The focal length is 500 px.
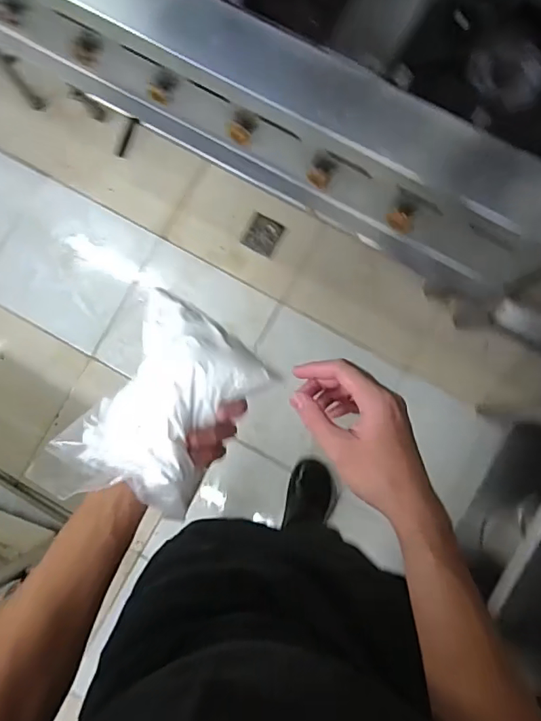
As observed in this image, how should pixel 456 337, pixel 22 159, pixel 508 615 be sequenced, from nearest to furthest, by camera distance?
pixel 508 615 → pixel 456 337 → pixel 22 159

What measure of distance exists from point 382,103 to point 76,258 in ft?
3.468

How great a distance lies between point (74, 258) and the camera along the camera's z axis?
148.0 centimetres

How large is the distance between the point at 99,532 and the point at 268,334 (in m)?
1.041

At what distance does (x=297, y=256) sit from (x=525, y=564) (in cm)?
95.3

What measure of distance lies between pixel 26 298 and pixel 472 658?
1473 millimetres

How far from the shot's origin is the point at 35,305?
148.6 cm

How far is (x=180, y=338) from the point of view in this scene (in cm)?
47.4

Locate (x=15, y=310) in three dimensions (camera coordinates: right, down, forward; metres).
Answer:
(-0.744, -0.148, 1.470)

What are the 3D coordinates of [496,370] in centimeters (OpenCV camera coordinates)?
(59.6, 2.6, 132.6)

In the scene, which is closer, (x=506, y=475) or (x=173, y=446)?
(x=173, y=446)

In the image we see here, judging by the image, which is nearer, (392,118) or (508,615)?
(392,118)

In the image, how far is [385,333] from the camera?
4.790ft

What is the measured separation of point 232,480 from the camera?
1.440 metres

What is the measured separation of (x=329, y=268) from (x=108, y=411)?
1.083 metres

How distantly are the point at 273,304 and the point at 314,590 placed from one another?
1.025 meters

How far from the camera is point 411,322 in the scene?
1436 millimetres

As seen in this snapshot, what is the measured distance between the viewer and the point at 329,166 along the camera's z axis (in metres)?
0.829

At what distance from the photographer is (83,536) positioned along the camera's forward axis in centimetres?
43.5

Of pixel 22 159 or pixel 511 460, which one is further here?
pixel 22 159

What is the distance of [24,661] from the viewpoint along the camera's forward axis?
1.214 feet

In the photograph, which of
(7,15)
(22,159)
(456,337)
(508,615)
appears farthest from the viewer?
(22,159)

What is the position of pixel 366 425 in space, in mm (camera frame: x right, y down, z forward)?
(78, 53, 406)
